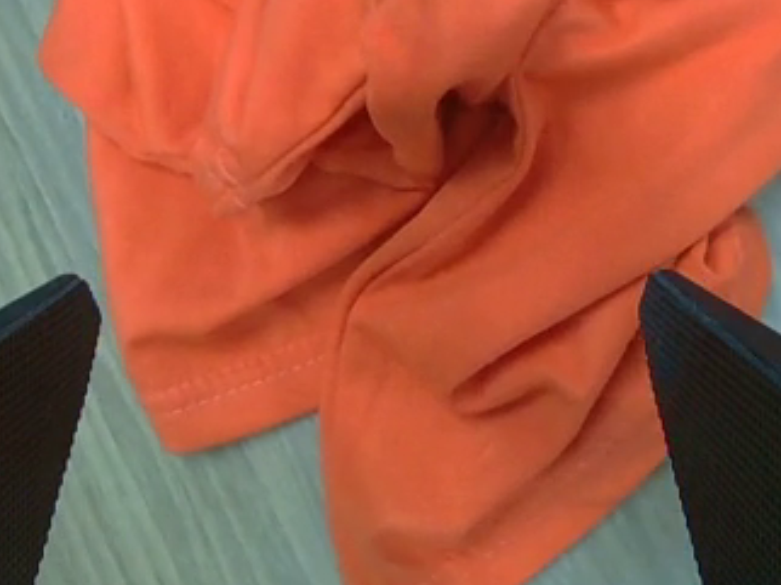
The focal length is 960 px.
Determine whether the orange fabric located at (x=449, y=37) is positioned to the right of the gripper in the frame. yes
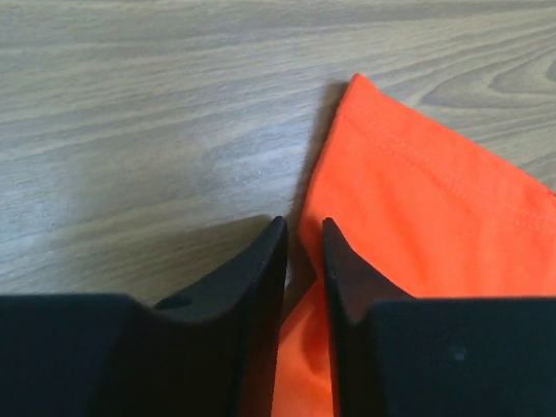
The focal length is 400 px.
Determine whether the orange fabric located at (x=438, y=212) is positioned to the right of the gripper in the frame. yes
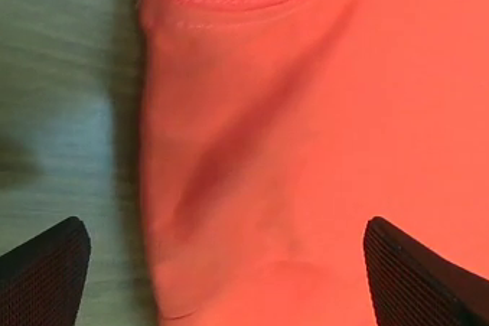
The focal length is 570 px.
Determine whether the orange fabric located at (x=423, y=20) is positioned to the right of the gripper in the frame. yes
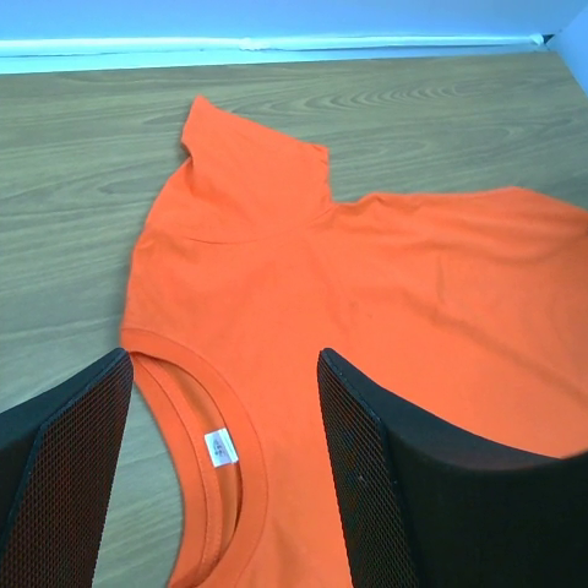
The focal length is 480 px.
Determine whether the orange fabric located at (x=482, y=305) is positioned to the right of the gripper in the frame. yes
